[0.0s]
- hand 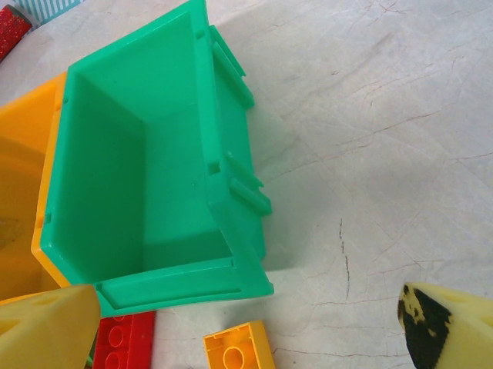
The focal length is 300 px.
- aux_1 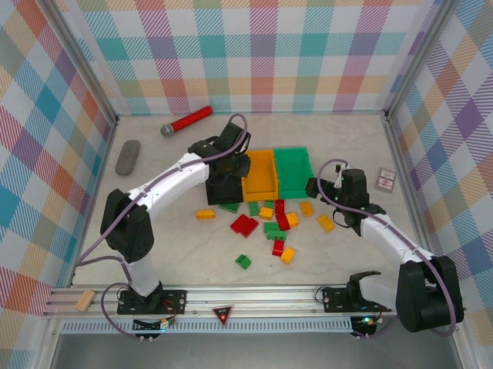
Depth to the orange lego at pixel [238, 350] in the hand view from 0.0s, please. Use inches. Roughly 6.5 inches.
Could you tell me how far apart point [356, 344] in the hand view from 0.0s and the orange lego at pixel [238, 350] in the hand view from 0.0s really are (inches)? Estimated: 2.5 inches.
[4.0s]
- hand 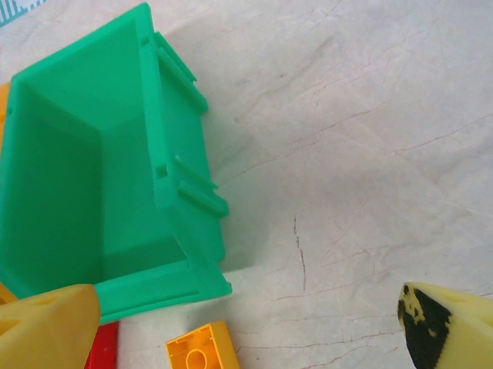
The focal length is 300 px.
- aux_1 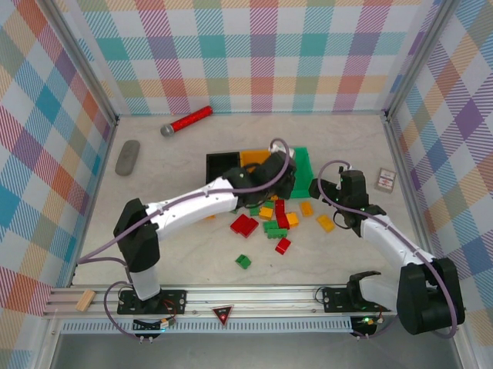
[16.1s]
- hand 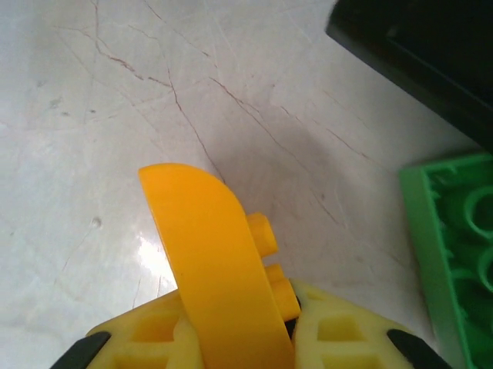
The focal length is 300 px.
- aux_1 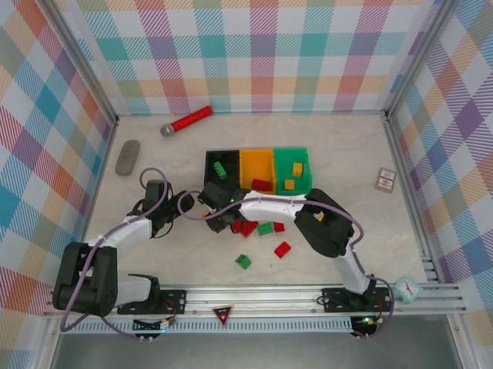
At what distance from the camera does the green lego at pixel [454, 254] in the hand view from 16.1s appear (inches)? The depth is 3.4 inches.
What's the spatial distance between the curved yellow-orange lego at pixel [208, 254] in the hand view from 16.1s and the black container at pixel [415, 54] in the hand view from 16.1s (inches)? 2.6 inches or so.
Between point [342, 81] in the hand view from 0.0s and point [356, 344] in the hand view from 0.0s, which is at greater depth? Point [342, 81] in the hand view from 0.0s.
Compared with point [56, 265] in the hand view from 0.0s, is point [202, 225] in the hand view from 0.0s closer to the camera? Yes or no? no
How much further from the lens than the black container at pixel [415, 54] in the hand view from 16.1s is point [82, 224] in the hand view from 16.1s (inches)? Looks like 2.0 inches.
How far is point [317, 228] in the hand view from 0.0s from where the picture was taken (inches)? It's about 7.5 inches away.
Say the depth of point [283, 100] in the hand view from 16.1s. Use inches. I'd say 4.2 inches.
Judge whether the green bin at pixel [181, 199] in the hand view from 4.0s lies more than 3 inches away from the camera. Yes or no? yes
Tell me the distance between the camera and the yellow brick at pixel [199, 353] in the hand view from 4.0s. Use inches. The depth is 6.6 inches.
